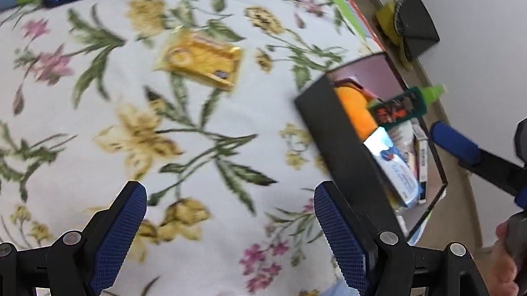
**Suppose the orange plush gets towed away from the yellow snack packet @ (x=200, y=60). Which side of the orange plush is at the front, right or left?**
right

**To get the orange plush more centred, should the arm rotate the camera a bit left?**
no

